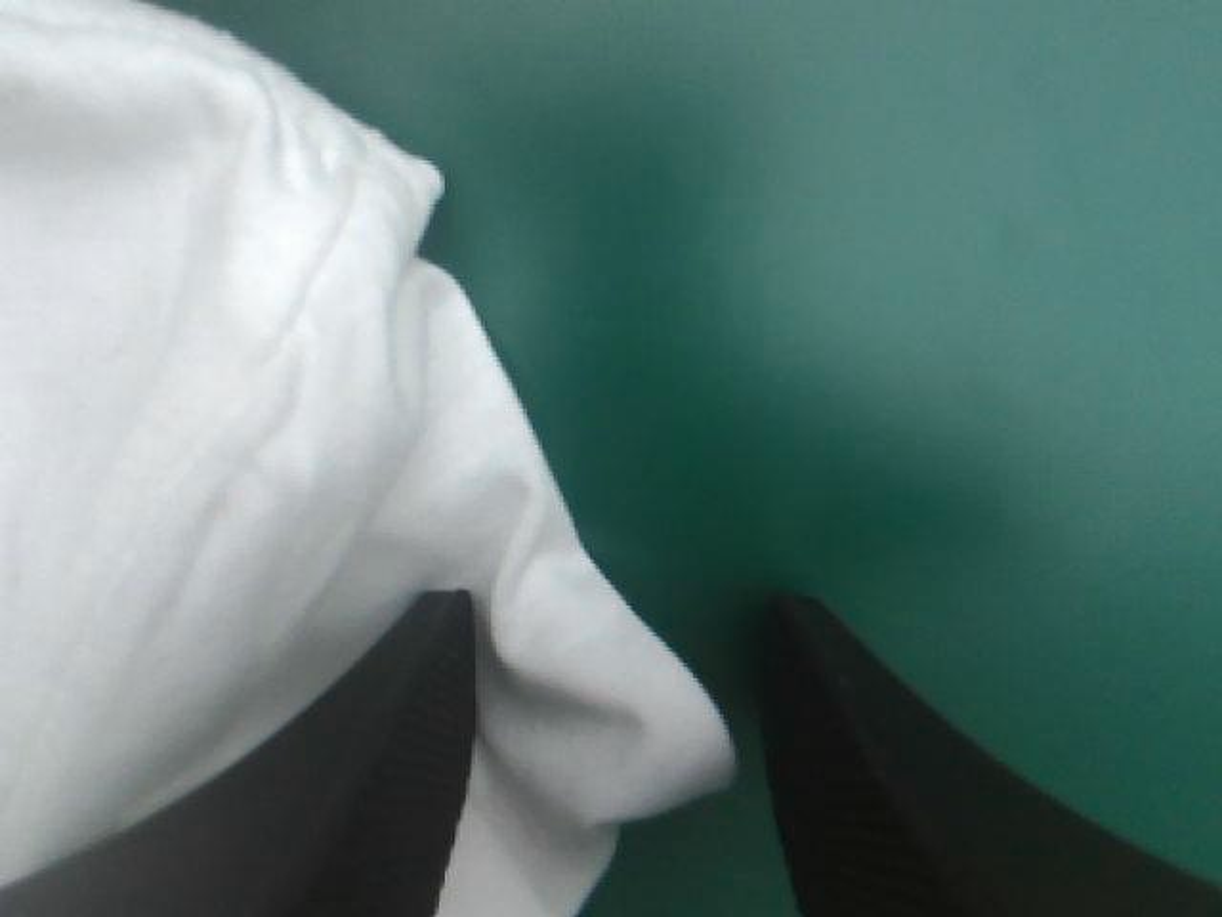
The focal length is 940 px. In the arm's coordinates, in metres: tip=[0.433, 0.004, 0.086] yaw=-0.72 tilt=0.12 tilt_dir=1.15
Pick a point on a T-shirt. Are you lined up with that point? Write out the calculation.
T-shirt: pixel (611, 707)
Going straight down, the gripper lands at: (619, 661)
Error right in the picture ≈ 0.000 m
Error up in the picture ≈ -0.007 m
Picture right, in the arm's axes = (cos(yaw), sin(yaw)) = (cos(-0.72), sin(-0.72)) = (0.752, -0.659)
Picture up, in the arm's axes = (-sin(yaw), cos(yaw)) = (0.659, 0.752)
Move = error right × picture right + error up × picture up = 0.000 × (0.752, -0.659) + (-0.007) × (0.659, 0.752) = (-0.005, -0.005) m
Target = tip + move = (0.433, 0.004) + (-0.005, -0.005) = (0.428, -0.001) m
Distance to move = √((-0.005)² + (-0.005)²) = 0.007 m
Lined up (within 0.02 m)? 0.007 < 0.02, so yes
